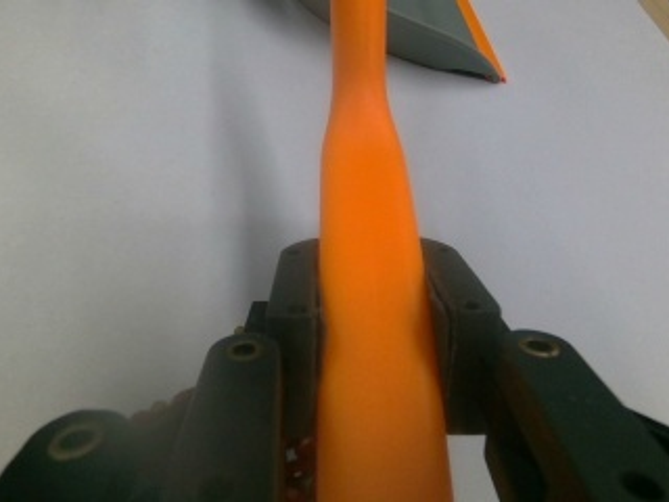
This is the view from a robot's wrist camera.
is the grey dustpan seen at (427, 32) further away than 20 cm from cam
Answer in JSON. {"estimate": true}
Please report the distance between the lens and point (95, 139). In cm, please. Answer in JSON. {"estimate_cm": 18.1}
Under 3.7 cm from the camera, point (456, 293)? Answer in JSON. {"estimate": false}
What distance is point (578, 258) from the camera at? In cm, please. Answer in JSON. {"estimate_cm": 20.2}
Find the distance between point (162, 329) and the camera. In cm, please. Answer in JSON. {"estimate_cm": 14.4}
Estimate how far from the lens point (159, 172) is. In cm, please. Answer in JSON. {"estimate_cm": 17.8}
